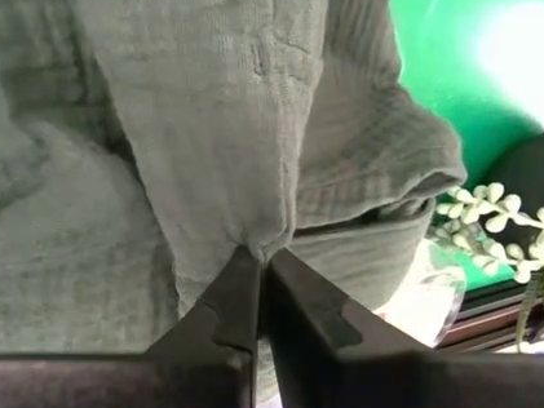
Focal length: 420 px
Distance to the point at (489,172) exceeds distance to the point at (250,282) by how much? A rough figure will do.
Depth difference is 0.21m.
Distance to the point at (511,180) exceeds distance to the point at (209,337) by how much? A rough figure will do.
Depth difference is 0.21m.
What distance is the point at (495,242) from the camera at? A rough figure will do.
The depth is 0.26m.
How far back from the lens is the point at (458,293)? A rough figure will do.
Close to 0.27m.
